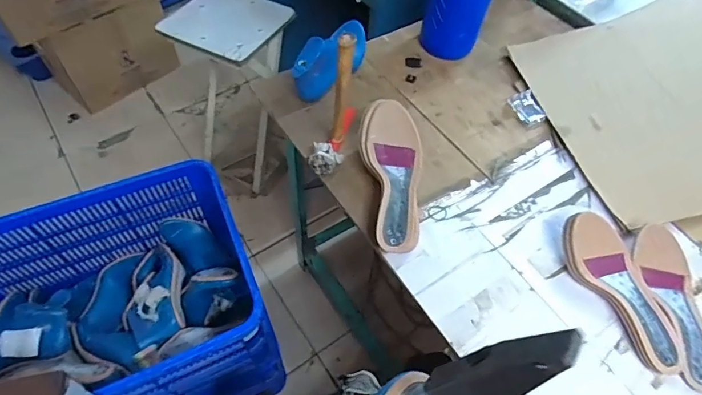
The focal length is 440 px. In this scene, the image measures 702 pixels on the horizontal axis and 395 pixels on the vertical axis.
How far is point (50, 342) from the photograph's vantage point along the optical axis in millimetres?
839

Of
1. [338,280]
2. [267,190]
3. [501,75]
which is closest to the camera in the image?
[501,75]

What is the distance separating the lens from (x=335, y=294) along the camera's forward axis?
1370 mm

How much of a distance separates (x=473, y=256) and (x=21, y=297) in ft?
3.35

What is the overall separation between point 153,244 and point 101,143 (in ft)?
3.25

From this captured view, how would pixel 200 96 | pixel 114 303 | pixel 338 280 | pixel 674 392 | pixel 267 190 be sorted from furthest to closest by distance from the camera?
pixel 200 96 → pixel 267 190 → pixel 338 280 → pixel 114 303 → pixel 674 392

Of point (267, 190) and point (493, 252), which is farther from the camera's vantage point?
point (267, 190)

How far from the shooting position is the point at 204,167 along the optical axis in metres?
0.97

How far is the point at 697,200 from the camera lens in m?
0.81

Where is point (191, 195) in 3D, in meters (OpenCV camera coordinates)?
(-0.404, -0.005, 1.110)

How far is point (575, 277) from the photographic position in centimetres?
66.7

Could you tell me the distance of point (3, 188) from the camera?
1688mm

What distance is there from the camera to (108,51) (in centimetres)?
182.4

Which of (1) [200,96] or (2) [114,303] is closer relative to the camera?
(2) [114,303]

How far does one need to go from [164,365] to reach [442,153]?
24.40 inches

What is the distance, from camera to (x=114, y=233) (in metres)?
1.06

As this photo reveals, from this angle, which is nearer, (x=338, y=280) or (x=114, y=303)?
(x=114, y=303)

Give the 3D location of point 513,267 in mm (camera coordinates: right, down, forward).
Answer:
(255, 110, 687)

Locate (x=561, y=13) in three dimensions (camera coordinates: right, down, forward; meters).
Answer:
(0.552, -0.481, 1.147)

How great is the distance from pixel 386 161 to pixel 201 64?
5.206 feet

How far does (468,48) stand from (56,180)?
1633 mm

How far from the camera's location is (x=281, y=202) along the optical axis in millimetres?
1739

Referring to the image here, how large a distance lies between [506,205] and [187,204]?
775mm
